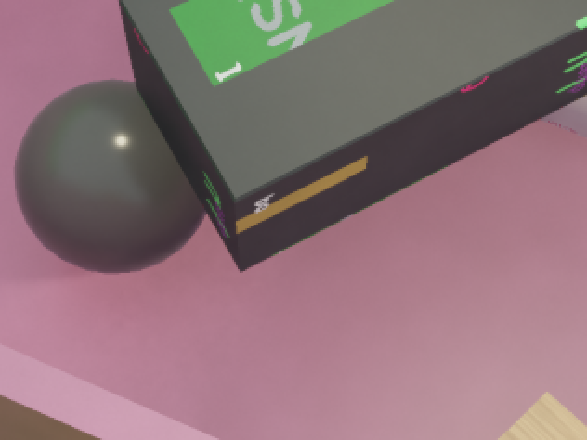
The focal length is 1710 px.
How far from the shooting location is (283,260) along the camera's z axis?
615mm

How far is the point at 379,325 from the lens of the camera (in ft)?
1.97

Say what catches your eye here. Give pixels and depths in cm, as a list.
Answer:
- ball (104, 181): 56.3 cm
- box (454, 6): 51.4 cm

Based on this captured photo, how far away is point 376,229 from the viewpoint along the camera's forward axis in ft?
2.03

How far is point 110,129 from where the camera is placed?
566 millimetres

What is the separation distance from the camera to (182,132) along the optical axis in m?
0.52

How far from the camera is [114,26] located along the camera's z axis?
0.67 meters
